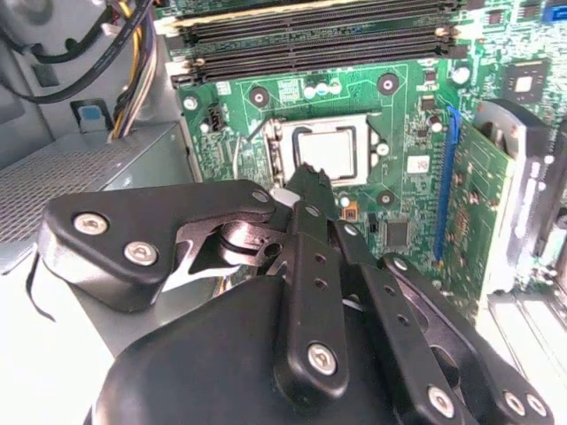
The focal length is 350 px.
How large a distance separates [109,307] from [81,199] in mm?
25

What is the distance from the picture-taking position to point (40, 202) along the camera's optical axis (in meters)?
0.157

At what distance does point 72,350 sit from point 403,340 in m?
0.070

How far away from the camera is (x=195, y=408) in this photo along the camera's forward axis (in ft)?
0.176

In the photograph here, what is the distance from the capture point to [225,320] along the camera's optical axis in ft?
0.232

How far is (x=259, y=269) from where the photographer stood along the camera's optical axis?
0.377 ft

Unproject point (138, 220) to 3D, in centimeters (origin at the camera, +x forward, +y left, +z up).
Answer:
(7.9, 3.3, -0.2)

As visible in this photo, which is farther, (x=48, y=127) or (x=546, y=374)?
(x=48, y=127)

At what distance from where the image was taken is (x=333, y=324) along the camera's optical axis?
0.072 metres

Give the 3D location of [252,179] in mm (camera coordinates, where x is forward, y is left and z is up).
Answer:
(242, 21, 22)

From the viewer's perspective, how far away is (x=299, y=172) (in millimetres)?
159

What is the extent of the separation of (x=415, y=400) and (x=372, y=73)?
0.177 m

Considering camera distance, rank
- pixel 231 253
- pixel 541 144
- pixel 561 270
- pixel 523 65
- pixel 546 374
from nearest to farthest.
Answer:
pixel 231 253, pixel 541 144, pixel 523 65, pixel 546 374, pixel 561 270

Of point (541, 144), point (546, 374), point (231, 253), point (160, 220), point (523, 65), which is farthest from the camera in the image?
point (546, 374)

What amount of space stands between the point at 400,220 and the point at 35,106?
0.880ft

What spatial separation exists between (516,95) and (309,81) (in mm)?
116

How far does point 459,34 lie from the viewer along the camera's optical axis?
6.56 inches

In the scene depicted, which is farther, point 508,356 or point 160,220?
point 508,356

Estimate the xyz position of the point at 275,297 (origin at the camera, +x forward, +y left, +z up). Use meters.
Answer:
(0.083, 0.002, -0.020)

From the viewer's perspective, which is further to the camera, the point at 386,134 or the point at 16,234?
the point at 386,134

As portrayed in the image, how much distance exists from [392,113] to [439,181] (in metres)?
0.056

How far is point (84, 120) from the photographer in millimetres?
243

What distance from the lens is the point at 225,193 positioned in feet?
0.349
